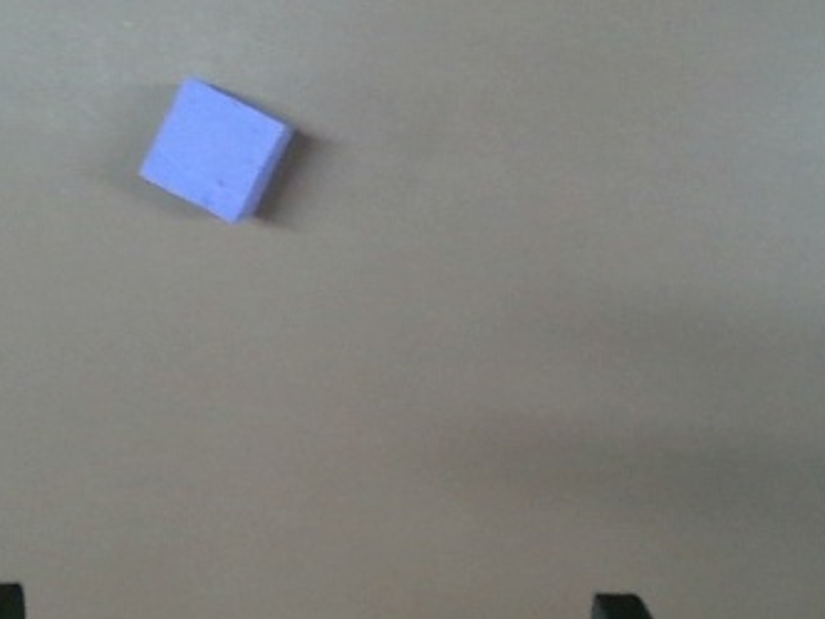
**What width must the gripper clear to close on the block located at (x=216, y=152)? Answer in a sentence.**
I'd estimate 6.4 cm.

**What's the camera's distance to the block located at (x=216, y=152)? Tell me briefly.**
About 51.9 cm.

